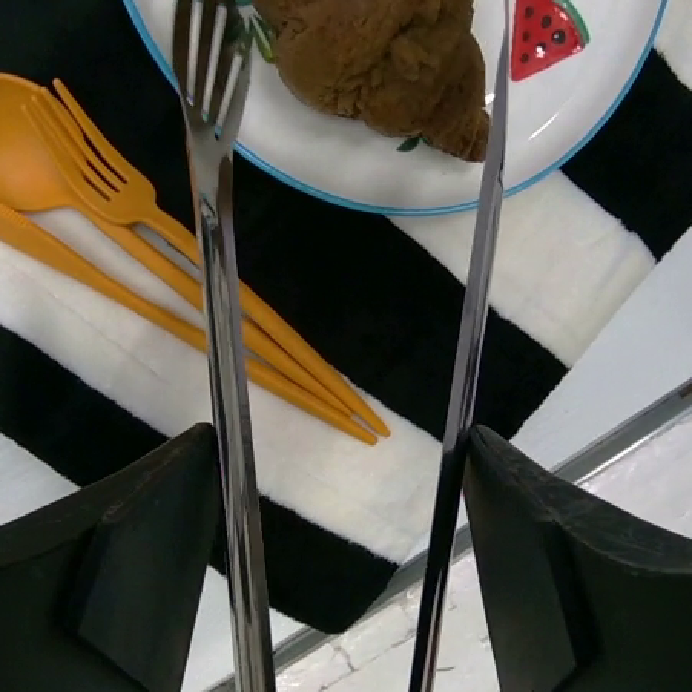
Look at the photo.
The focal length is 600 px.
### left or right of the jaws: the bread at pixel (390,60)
I'm going with right.

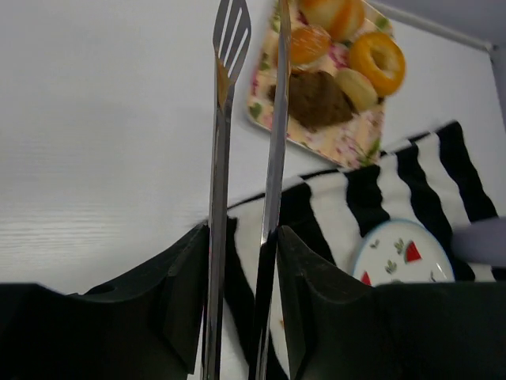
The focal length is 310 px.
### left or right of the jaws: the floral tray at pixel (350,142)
I'm going with right.

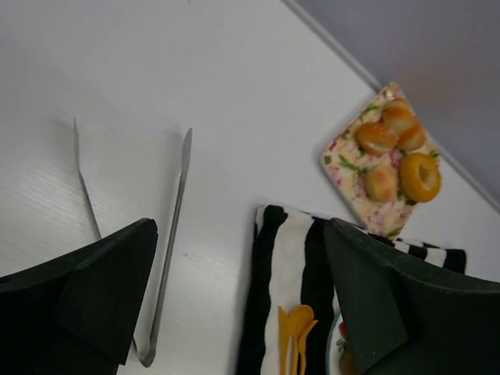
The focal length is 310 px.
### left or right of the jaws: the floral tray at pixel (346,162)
I'm going with right.

